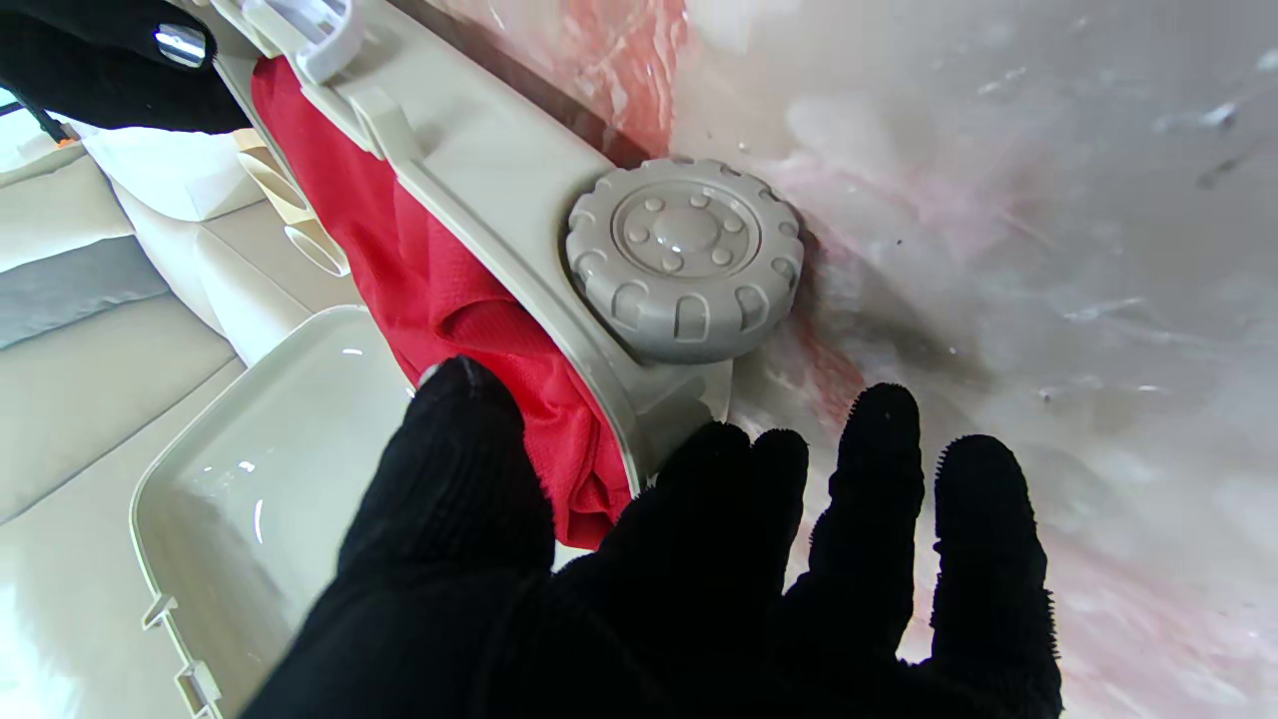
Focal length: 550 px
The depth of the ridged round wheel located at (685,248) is 12 centimetres.
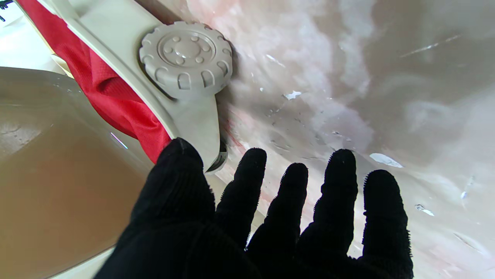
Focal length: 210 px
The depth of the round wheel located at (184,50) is 13 centimetres.
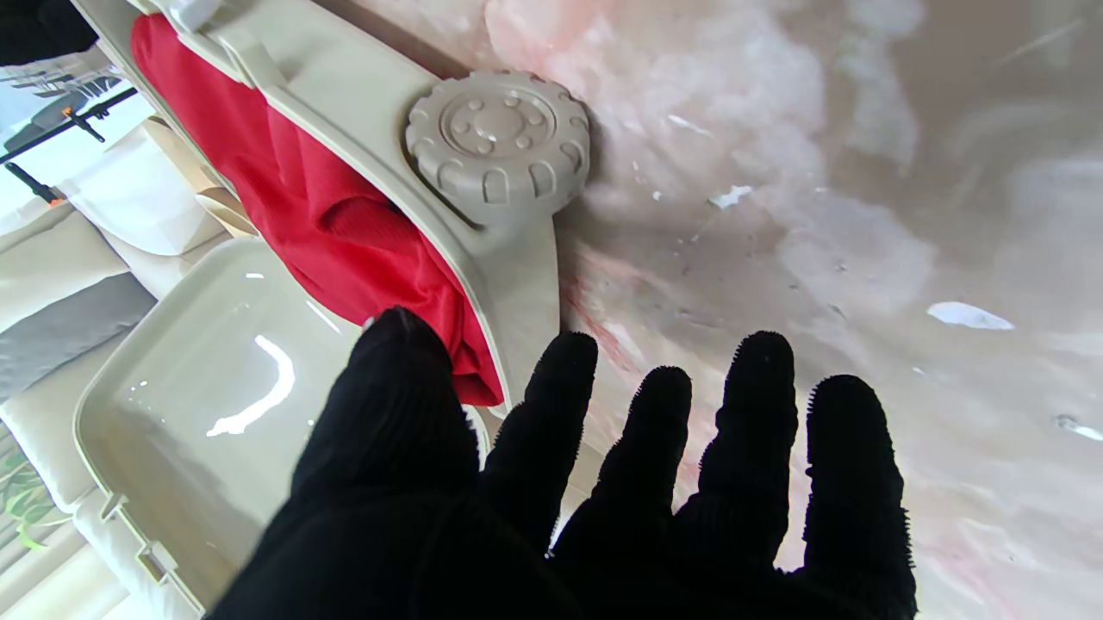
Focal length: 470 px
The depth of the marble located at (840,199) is 12 centimetres.
